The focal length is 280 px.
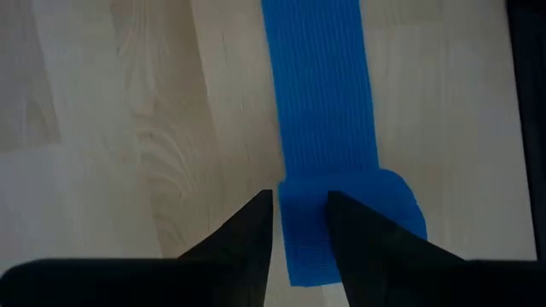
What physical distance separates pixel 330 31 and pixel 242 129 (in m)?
0.072

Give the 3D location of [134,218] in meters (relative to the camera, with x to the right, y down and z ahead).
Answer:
(-0.081, 0.036, 0.159)

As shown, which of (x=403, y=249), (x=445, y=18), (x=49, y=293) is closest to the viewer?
(x=49, y=293)

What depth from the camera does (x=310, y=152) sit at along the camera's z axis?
148 millimetres

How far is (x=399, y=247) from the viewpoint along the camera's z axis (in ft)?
0.205

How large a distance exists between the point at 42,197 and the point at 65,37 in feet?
0.301

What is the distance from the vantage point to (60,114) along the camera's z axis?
0.507 feet

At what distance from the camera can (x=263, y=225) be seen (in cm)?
7.7

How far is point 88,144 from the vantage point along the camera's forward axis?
0.156 meters

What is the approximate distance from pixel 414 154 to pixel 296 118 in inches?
2.74

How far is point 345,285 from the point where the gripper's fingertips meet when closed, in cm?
3.4

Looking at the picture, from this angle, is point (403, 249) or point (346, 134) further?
point (346, 134)

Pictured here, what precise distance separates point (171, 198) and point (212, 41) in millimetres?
91

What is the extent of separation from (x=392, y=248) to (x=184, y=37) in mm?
144

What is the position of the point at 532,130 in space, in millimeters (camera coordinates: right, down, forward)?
(142, -14, 151)

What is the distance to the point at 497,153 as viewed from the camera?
0.506 ft

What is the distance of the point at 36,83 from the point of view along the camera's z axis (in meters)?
0.153

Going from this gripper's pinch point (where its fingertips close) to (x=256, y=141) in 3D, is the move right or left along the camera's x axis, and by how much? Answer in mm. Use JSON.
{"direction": "left", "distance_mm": 20}

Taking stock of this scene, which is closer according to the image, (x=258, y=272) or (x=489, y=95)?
(x=258, y=272)

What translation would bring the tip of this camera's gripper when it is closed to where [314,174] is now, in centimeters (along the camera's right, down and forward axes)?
(1.0, -0.9, 3.5)

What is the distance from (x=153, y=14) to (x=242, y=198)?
0.112 meters

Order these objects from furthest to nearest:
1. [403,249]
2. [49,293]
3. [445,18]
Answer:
[445,18] > [403,249] > [49,293]

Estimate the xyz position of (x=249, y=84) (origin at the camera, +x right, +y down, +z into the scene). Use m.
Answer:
(-0.014, -0.039, 0.152)

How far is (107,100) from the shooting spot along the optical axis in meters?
0.154

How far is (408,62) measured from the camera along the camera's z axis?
151 millimetres

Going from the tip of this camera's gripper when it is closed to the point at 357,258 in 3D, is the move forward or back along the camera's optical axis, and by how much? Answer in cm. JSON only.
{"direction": "back", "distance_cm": 3.2}

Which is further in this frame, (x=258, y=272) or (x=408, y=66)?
(x=408, y=66)
